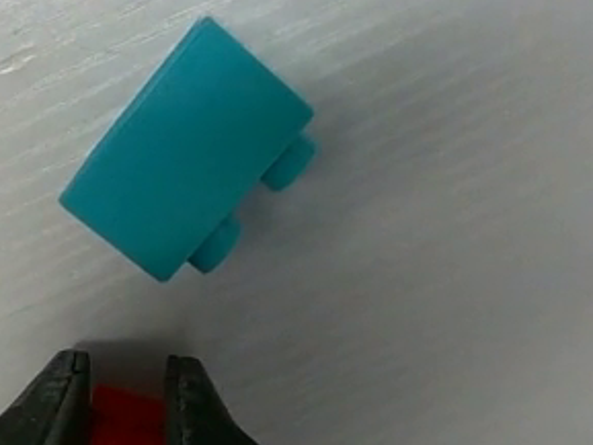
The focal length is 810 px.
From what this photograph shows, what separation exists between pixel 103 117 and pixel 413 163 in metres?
0.05

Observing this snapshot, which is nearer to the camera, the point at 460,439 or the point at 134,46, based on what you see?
the point at 134,46

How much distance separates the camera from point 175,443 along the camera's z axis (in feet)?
0.33

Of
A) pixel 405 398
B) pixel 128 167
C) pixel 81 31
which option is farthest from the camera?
pixel 405 398

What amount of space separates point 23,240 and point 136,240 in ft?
0.13

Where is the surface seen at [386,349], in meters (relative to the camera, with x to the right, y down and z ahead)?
(0.016, 0.024, 0.152)

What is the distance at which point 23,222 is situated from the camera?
0.14m

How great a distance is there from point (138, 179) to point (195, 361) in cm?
4.1

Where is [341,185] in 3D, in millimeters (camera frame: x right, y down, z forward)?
(7, -6, 143)

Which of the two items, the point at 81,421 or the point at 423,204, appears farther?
the point at 423,204

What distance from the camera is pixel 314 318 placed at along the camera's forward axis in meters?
0.15

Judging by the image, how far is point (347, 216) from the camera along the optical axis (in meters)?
0.14

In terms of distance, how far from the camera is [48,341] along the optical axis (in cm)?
14.5

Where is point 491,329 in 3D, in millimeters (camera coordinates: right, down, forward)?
(35, 20, 153)

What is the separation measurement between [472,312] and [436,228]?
0.058 ft

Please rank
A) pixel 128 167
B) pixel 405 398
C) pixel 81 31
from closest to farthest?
pixel 128 167 → pixel 81 31 → pixel 405 398

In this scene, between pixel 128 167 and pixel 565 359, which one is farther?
pixel 565 359

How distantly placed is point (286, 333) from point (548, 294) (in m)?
0.05

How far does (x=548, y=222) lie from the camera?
14.9 centimetres

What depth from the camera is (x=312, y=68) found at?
137 mm

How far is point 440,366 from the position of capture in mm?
154

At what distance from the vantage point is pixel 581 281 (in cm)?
15.3
